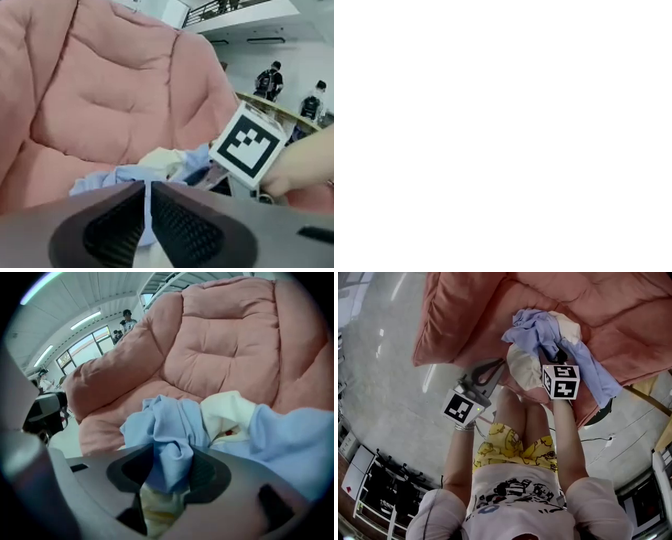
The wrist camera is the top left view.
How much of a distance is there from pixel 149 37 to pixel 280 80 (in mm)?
3420

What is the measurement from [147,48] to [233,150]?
426mm

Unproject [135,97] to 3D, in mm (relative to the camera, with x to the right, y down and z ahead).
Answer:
(-89, -101, 450)

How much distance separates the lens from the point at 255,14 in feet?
9.901

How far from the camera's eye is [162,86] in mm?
497

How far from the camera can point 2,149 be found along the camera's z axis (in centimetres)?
14.9

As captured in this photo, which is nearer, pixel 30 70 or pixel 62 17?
pixel 30 70

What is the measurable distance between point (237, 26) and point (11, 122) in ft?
16.030

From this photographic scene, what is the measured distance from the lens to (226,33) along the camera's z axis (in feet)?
14.638

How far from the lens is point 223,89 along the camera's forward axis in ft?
1.532

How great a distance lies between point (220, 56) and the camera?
5460 mm

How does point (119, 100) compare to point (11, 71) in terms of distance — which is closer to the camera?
point (11, 71)

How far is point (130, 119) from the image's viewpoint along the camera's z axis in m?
0.435

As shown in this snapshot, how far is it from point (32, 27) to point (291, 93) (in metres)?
4.500

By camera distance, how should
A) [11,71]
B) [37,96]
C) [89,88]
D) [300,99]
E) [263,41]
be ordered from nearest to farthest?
[11,71]
[37,96]
[89,88]
[300,99]
[263,41]

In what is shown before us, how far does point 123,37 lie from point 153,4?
119.1 cm

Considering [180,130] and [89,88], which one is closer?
[89,88]

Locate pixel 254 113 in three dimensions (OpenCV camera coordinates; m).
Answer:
(0.098, -0.021, 0.178)

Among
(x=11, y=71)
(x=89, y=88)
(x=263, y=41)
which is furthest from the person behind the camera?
(x=263, y=41)

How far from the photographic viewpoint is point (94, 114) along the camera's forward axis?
0.376 m

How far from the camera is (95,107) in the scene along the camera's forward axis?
0.387 meters

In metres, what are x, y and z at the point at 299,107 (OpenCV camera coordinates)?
(2.911, -0.459, 3.186)

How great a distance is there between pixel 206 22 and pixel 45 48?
229.09 inches
